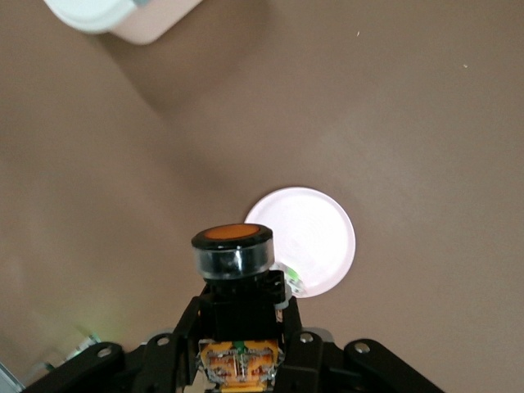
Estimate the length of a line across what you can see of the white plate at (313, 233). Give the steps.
Physical size ≈ 18.1 cm
Opposite edges: (278, 190), (339, 282)
Size in the image = √((339 − 278)² + (282 − 190)²) = 110 px
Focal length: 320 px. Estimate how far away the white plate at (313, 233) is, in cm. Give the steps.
Depth = focal length × physical size / size in the image = 320 × 18.1 / 110 = 52.7 cm
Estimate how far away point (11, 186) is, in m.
0.571
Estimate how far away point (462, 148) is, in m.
0.488
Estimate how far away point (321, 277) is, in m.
0.530
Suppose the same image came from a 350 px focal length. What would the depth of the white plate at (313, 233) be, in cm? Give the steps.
Depth = focal length × physical size / size in the image = 350 × 18.1 / 110 = 57.6 cm
